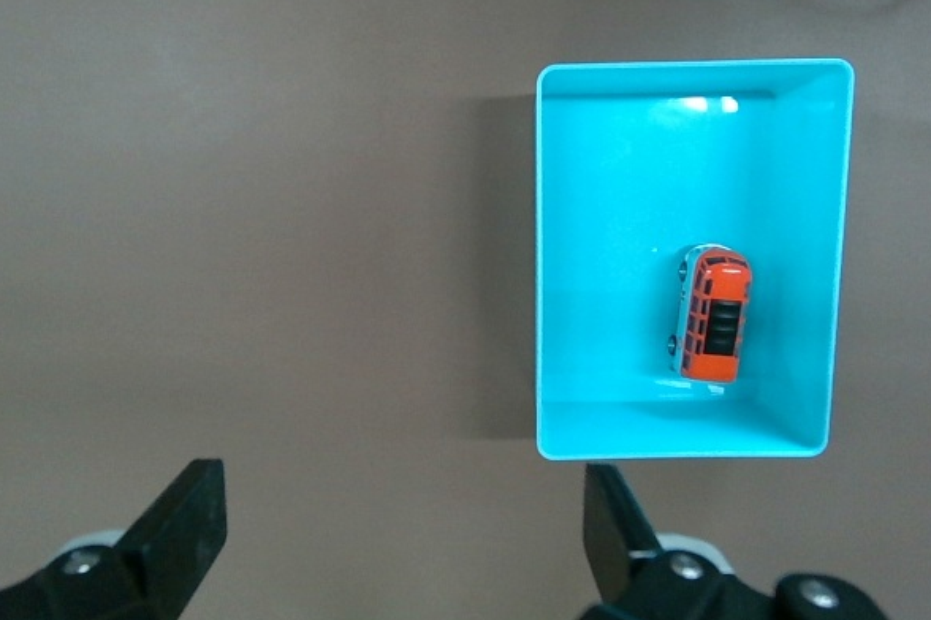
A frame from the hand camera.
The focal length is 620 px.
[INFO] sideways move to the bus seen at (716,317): Right 24.9 centimetres
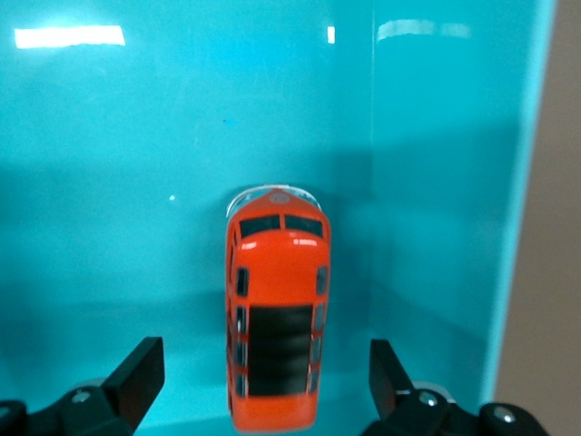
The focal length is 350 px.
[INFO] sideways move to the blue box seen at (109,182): Left 8.3 centimetres
